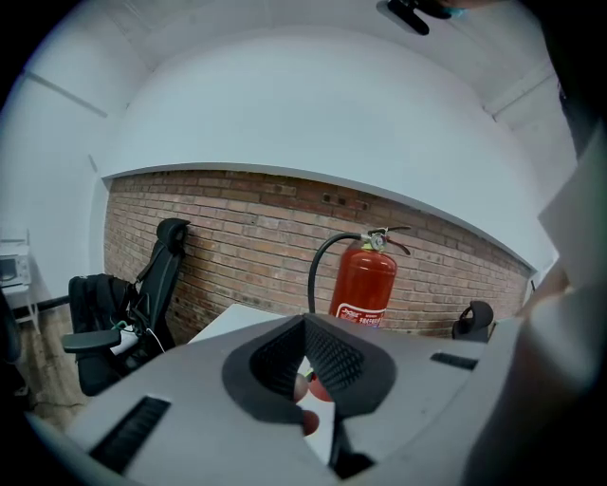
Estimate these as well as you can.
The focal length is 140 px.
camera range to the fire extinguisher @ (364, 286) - 25.9 cm
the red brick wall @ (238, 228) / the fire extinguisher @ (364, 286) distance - 65.4 cm
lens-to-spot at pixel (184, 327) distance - 73.8 cm
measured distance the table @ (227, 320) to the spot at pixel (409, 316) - 96.9 cm
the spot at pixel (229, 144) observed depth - 54.0 cm
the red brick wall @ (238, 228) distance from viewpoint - 70.3 cm
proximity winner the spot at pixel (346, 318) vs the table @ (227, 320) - The spot at pixel (346, 318)
